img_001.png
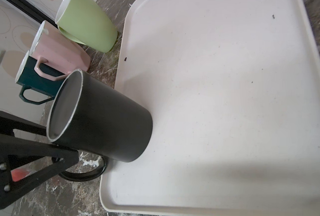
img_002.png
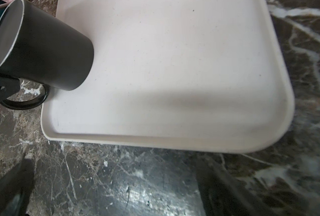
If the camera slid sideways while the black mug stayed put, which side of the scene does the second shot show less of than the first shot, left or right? left
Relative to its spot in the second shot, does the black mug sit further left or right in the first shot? right
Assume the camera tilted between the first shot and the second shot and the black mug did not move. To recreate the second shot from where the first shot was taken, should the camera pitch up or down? down
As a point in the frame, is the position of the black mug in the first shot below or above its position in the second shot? below
